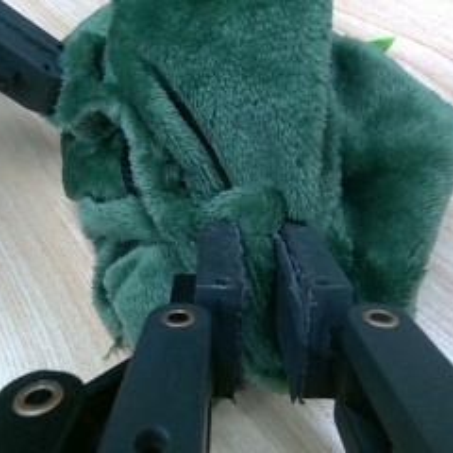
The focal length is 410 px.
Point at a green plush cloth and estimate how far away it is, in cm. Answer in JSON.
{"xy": [240, 117], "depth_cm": 9.5}
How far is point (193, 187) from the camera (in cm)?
10.0
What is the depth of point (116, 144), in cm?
12.2
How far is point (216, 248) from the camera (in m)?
0.08
